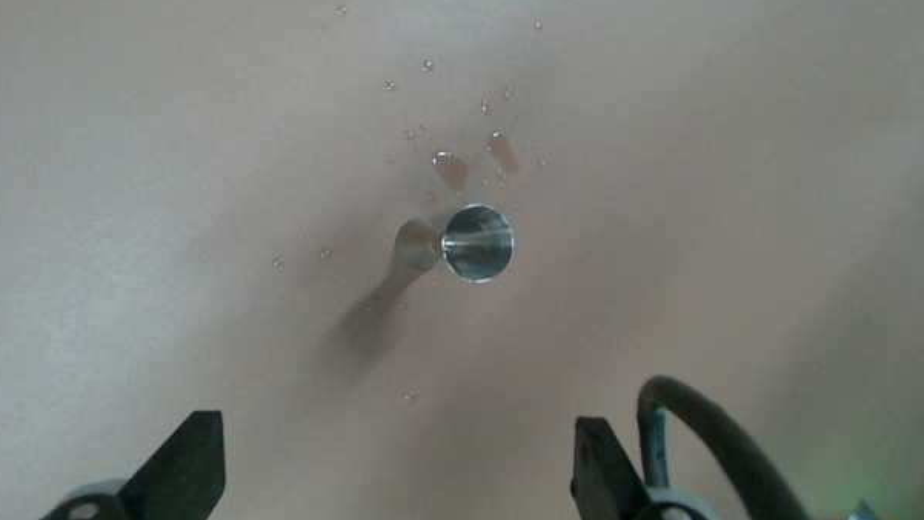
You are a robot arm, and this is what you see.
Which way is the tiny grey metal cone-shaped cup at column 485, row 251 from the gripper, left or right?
Right
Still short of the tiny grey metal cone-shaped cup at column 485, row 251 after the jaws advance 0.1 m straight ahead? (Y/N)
Y
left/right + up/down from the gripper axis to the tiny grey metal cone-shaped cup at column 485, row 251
Right 0.041 m, up 0.023 m
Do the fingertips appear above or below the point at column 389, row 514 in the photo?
Above
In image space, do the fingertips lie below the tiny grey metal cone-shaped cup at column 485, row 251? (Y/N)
Y
